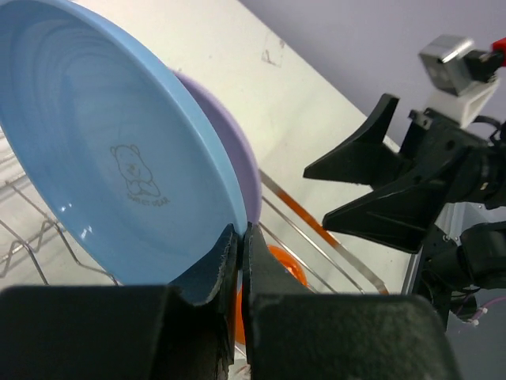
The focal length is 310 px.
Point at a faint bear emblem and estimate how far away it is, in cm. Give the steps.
Position in the image: (137, 176)
Edges: (123, 145), (146, 195)
Apparent size = √((146 − 123)² + (195 − 145)²) = 55 px
Actual size ≈ 3.1 cm
Distance from the camera = focal length × actual size / apparent size = 310 × 3.1 / 55 = 17.5 cm
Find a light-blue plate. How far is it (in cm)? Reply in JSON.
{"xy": [113, 142], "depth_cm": 17.1}
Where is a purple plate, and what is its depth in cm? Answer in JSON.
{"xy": [232, 138], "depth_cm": 22.7}
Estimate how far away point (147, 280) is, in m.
0.200
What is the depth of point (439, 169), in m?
0.223
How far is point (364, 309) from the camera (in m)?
0.033
